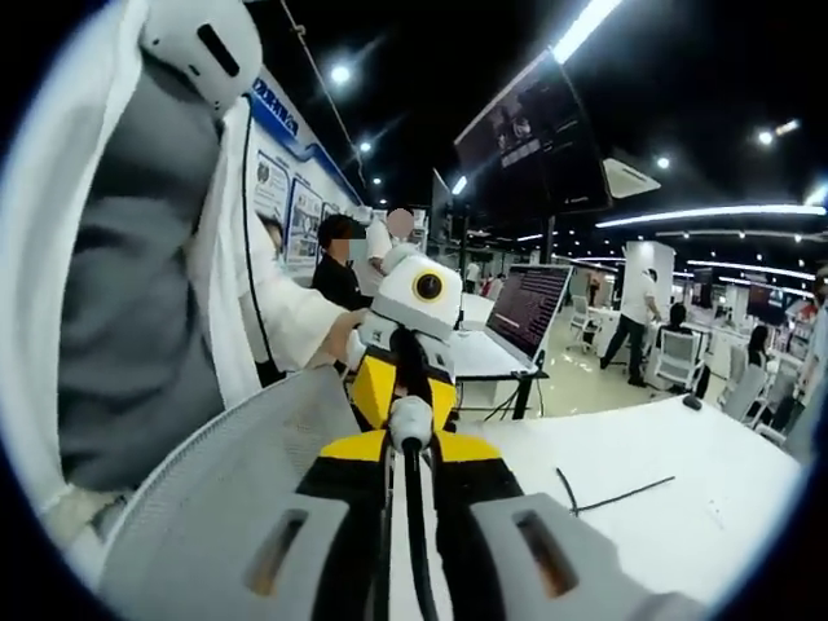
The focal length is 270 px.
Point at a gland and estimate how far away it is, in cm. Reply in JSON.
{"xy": [410, 422], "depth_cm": 11.9}
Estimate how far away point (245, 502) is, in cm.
14.8
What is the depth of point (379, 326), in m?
0.226
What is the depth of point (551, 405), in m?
2.211
